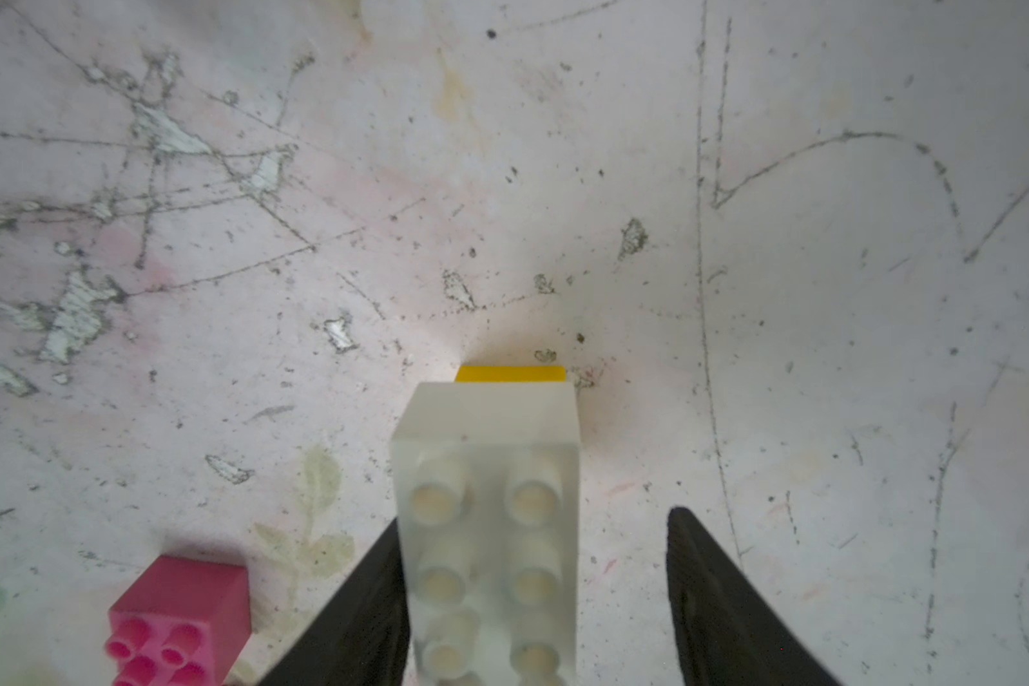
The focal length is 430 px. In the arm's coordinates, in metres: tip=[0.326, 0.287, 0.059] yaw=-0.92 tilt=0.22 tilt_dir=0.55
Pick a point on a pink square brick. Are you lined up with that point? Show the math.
Pink square brick: at (179, 619)
Spot straight below the gripper: (539, 538)
Gap right in the picture ~ -0.113 m
Gap up in the picture ~ -0.055 m
Picture right, in the arm's axes = (cos(yaw), sin(yaw)) = (cos(-0.92), sin(-0.92)) = (0.606, -0.796)
Picture up, in the arm's axes = (-sin(yaw), cos(yaw)) = (0.796, 0.606)
Move = gap right * picture right + gap up * picture up = -0.113 * (0.606, -0.796) + (-0.055) * (0.796, 0.606) = (-0.112, 0.057) m
Target = tip + move = (0.326, 0.287) + (-0.112, 0.057) = (0.214, 0.344) m
Length of the move = sqrt((-0.112)**2 + 0.057**2) = 0.126 m
Lined up (within 0.02 m)? 0.126 >= 0.02, so no
